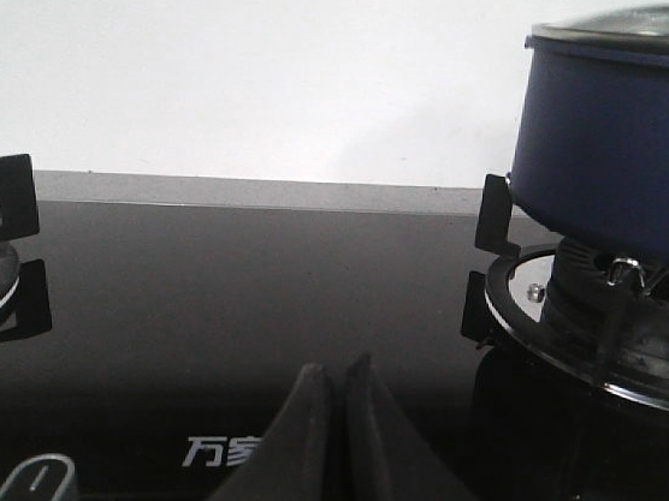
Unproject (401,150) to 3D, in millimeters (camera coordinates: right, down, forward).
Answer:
(63, -94, 555)

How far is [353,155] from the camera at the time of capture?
1.817ft

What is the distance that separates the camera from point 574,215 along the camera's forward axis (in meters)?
0.269

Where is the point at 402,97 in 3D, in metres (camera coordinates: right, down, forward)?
(0.062, -0.139, 0.536)

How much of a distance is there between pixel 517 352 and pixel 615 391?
0.158 feet

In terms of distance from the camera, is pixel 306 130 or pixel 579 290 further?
pixel 306 130

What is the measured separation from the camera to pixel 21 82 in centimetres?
50.7

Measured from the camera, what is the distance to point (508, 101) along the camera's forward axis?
544mm

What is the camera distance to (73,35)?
1.626 feet

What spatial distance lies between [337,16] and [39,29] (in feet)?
0.810

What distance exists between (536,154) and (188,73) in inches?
13.25

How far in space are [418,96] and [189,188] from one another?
0.724 ft

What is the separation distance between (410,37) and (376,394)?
0.471m

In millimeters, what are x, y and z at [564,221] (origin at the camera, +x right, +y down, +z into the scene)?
(107, -13, 274)

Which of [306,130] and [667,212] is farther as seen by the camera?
[306,130]

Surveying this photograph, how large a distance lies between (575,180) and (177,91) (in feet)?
1.212

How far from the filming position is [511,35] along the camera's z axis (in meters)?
0.522

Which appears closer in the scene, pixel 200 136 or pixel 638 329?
pixel 638 329

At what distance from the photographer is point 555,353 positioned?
288 mm

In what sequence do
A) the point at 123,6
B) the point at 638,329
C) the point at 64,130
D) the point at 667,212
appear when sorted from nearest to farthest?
the point at 667,212 < the point at 638,329 < the point at 123,6 < the point at 64,130

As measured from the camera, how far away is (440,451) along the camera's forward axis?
0.237 m

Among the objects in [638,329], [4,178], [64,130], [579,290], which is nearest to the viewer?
[638,329]

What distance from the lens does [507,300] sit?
13.03 inches
